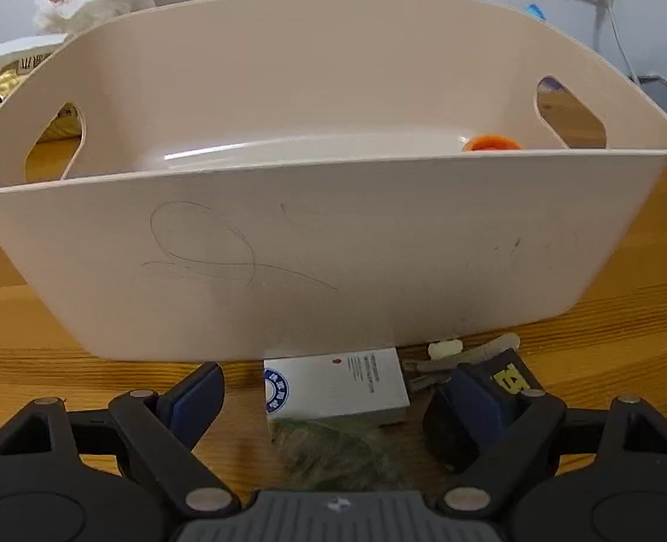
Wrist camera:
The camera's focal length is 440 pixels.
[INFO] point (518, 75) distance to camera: 26.8 cm.
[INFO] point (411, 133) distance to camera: 32.6 cm.
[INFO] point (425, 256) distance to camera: 14.5 cm.
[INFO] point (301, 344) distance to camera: 18.4 cm.
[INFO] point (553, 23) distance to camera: 55.3 cm.
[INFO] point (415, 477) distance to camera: 16.2 cm.
